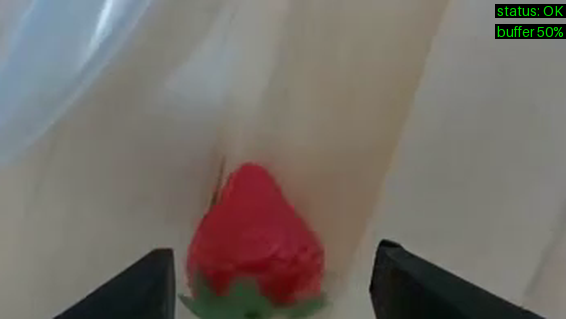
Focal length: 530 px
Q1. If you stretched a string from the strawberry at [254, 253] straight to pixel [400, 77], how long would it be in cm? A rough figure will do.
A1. ~5 cm

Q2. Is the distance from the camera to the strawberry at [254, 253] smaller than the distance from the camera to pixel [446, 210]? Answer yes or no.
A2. Yes

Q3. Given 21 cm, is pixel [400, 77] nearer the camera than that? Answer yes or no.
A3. Yes

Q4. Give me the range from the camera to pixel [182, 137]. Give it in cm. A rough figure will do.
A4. ~13 cm

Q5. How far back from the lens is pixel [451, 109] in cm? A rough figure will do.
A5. ~13 cm

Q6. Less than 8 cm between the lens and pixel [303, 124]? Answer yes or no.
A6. No

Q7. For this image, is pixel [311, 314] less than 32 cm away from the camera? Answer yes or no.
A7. Yes

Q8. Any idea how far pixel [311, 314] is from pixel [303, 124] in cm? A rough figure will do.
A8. ~5 cm

